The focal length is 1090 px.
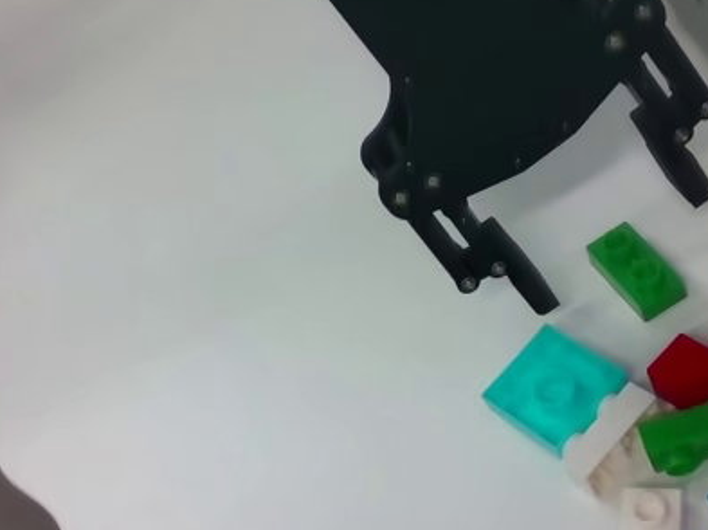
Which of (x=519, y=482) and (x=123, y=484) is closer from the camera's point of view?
(x=519, y=482)

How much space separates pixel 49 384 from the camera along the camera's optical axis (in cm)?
44.6

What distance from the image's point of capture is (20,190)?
0.533 m

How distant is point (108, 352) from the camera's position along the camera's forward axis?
0.443 m

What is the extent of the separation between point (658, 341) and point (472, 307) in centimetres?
6.6

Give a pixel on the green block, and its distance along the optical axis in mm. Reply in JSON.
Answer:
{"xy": [636, 271], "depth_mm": 348}

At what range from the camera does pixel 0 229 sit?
20.53 inches

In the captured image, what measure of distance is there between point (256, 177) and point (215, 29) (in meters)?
0.113

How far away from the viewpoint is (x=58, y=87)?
0.571m

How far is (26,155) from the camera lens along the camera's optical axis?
0.547 meters

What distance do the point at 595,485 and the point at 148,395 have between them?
0.597 feet

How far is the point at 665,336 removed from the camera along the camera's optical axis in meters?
0.343

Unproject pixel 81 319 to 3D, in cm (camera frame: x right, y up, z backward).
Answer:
(-11.5, -2.3, -46.0)

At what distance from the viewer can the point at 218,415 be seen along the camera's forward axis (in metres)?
0.398

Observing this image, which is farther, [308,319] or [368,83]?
[368,83]

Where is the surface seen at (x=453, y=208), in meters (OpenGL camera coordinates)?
(0.030, 0.017, -0.328)

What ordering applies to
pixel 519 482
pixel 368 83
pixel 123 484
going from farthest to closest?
pixel 368 83
pixel 123 484
pixel 519 482

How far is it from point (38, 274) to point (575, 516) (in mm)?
276
